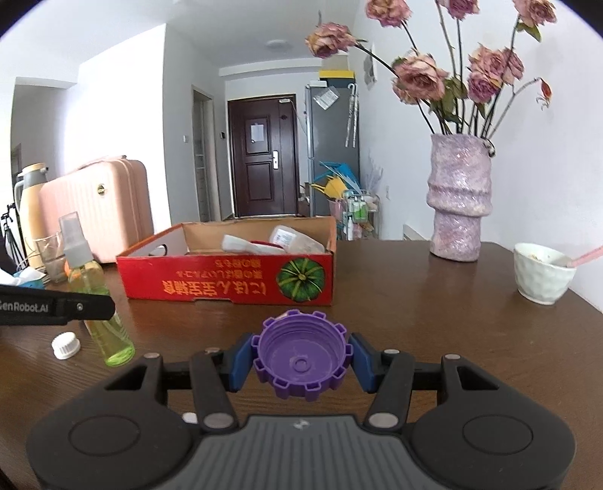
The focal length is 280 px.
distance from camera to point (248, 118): 4.12 metres
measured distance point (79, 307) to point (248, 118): 4.81 metres
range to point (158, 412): 0.05 metres
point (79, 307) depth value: 0.13 metres
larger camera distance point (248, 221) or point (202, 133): point (202, 133)
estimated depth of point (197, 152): 3.34 metres
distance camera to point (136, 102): 2.11 metres
